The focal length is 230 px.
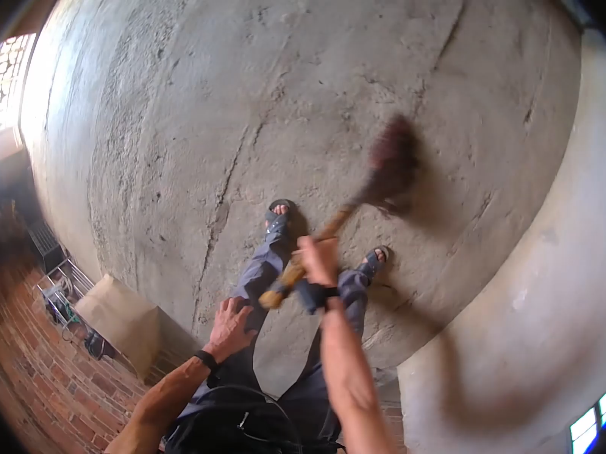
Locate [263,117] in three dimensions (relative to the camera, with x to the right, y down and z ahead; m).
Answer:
(-0.146, -0.405, 0.787)

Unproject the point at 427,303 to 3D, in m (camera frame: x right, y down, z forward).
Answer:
(0.653, 0.401, 1.045)

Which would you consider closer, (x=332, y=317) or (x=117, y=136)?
(x=332, y=317)

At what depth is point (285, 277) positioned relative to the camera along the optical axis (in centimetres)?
47.5

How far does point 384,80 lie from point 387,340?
130.0cm

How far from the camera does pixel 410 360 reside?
123.1cm

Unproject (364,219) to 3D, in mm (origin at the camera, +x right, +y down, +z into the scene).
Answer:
(247, -30, 919)

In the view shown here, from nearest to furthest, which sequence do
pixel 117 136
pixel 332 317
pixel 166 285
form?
pixel 332 317 → pixel 117 136 → pixel 166 285

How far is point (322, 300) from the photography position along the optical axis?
0.410 m

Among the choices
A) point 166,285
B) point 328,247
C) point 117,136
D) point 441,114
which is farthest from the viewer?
point 166,285

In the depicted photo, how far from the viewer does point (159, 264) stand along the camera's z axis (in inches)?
46.62

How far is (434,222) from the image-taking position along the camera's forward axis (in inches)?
34.29

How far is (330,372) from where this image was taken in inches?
12.91

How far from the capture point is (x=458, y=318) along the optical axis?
3.368 ft

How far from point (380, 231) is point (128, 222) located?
4.415 ft

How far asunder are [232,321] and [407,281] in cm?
84.2

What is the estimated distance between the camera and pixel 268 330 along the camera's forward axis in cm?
131.1

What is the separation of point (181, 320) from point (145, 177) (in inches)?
39.06

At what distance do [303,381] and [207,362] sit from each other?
0.808ft

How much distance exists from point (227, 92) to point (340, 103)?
432 millimetres

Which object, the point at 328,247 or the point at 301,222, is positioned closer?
the point at 328,247

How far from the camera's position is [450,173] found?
2.520 ft
